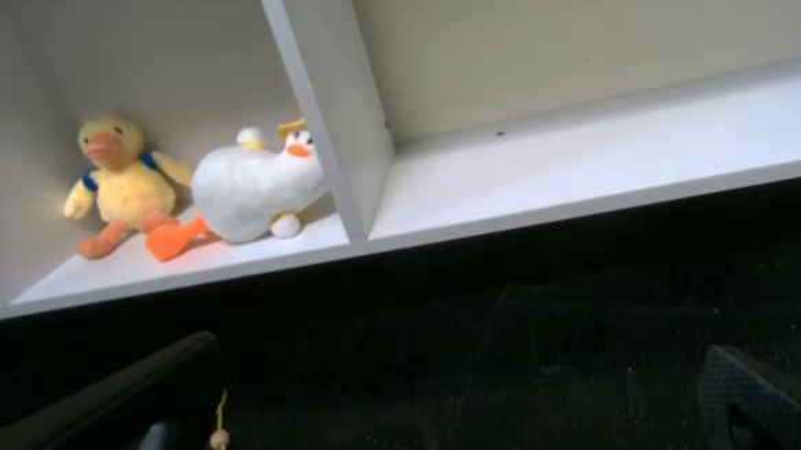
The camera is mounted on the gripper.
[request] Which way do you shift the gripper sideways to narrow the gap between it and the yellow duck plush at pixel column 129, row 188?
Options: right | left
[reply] left
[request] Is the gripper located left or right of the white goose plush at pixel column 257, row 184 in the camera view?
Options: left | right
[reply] right
